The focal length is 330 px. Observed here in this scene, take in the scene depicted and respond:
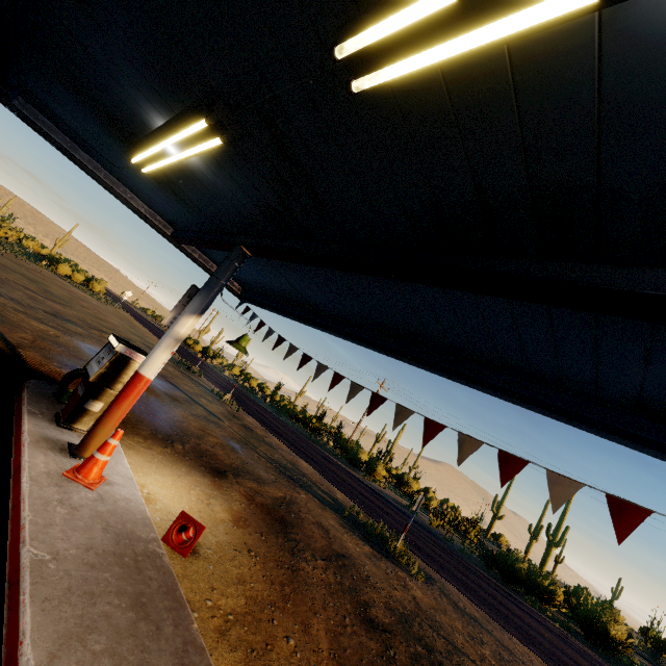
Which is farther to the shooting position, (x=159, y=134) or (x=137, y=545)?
(x=159, y=134)

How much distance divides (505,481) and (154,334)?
3798cm

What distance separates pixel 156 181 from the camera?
5805mm

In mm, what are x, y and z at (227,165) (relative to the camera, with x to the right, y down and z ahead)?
(-1227, -1940, 3867)

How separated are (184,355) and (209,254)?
90.3 feet

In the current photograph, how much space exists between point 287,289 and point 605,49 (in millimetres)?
6119

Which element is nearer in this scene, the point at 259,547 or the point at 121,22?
the point at 121,22

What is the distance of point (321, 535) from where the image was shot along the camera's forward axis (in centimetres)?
783

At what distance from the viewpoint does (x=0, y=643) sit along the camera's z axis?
2.36 m

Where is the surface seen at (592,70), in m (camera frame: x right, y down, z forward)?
(1.07, -1.09, 1.38)

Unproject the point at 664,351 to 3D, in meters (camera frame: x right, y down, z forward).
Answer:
(2.49, 0.14, 2.50)

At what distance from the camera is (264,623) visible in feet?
13.4

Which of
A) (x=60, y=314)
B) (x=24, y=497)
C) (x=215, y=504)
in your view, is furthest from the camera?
(x=60, y=314)

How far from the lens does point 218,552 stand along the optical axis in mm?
4898

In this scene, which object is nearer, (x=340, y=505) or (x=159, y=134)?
(x=159, y=134)

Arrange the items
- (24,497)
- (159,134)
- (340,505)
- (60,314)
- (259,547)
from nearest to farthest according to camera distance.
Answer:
(24,497)
(159,134)
(259,547)
(340,505)
(60,314)

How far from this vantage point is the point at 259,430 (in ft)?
54.5

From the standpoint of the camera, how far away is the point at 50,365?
26.2 ft

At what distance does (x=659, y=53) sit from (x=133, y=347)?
6676 millimetres

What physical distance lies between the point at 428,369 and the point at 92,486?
4860 millimetres

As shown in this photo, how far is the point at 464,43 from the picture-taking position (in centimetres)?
136

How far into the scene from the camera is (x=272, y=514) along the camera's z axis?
7.36 m

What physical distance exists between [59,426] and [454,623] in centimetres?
889
